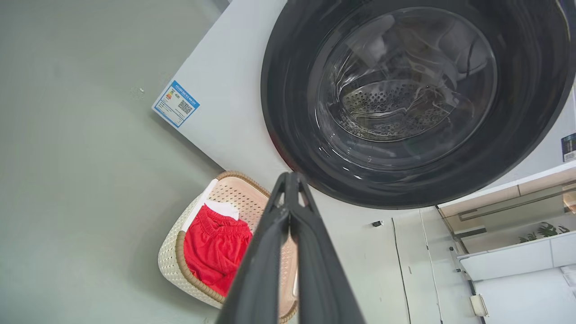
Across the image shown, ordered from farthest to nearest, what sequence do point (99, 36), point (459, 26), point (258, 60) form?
point (99, 36) > point (258, 60) > point (459, 26)

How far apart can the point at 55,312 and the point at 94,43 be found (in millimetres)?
587

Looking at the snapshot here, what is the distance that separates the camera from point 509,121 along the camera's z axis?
346 millimetres

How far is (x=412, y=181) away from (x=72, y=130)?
2.344 feet

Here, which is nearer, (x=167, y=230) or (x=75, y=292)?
(x=75, y=292)

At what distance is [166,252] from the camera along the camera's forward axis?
38.2cm

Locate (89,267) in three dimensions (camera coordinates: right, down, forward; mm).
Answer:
(-326, 157, 342)

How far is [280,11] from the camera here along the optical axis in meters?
0.34

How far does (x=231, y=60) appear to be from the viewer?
0.41m

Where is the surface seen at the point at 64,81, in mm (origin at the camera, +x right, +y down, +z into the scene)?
(-469, -189, 431)

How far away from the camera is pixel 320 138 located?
46.4cm

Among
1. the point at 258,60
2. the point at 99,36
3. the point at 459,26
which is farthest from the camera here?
the point at 99,36

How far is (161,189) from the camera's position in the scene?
1.648ft

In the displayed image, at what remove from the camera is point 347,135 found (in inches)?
19.20

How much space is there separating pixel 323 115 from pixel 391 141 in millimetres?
173

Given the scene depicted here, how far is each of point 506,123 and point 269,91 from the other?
408 mm

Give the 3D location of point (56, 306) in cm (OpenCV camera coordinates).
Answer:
(-33.6, 19.5, 29.1)

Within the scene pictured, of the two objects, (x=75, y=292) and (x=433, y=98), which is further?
(x=433, y=98)

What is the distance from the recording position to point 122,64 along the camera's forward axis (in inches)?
21.71

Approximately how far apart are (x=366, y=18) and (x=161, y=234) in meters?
0.55

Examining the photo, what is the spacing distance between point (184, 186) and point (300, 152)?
0.31 metres

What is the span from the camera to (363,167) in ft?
1.67

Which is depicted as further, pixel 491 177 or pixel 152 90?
pixel 152 90
